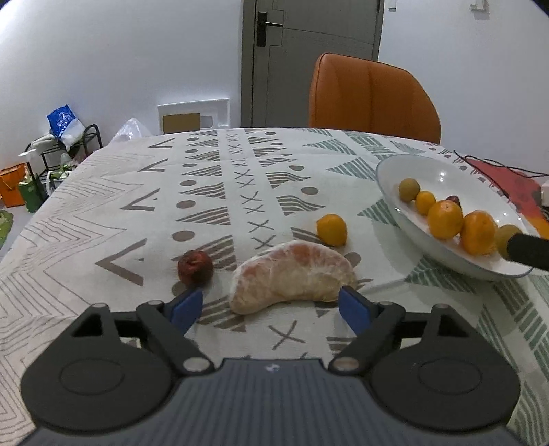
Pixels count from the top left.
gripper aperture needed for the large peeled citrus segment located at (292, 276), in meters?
~0.039 m.
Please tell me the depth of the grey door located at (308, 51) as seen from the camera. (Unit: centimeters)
~128.9 cm.
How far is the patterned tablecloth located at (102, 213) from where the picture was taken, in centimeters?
~22.4 cm.
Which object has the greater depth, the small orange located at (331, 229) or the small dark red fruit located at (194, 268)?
The small orange.
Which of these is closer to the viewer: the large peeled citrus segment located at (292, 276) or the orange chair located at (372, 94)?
The large peeled citrus segment.
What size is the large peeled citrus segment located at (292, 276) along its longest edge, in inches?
~3.2 in.
